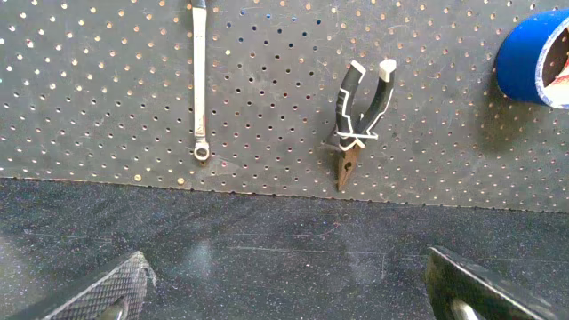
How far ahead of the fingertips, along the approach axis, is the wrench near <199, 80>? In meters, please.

About 0.234 meters.

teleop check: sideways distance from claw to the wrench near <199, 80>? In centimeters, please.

9.9 centimeters to the left.

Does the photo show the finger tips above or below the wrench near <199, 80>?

Below.

